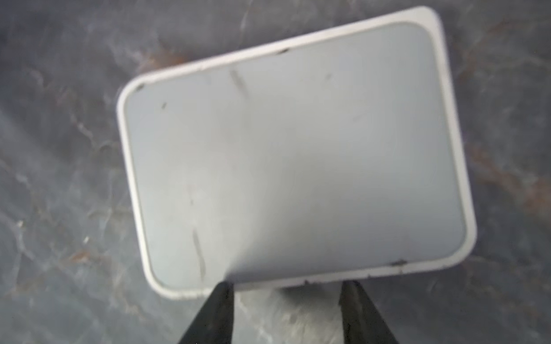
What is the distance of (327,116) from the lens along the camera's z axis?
0.098 metres

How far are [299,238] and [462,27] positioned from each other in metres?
0.088

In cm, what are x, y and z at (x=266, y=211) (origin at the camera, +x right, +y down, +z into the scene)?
(-0.3, 1.2, 10.6)

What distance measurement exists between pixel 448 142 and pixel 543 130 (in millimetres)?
35

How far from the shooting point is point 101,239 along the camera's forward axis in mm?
132

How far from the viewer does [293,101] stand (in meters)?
0.099

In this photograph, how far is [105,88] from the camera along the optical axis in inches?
4.84

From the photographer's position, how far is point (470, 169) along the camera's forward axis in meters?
0.102

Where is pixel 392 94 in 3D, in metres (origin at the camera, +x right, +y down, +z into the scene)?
(0.038, -0.024, 0.093)

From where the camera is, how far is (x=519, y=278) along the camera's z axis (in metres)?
0.104

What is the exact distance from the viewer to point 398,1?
0.097m

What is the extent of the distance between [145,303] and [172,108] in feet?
0.256

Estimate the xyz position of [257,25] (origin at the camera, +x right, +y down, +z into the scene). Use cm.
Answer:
(-0.7, -5.3, 10.8)

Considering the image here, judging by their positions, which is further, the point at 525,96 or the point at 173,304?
the point at 173,304

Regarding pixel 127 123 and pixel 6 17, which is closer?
pixel 127 123

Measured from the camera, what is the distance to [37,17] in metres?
0.126

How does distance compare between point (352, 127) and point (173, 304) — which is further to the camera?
point (173, 304)

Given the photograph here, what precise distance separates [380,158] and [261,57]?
5.1cm

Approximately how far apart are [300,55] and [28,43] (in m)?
0.121

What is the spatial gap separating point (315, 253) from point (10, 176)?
0.137 metres

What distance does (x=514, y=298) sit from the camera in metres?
0.106
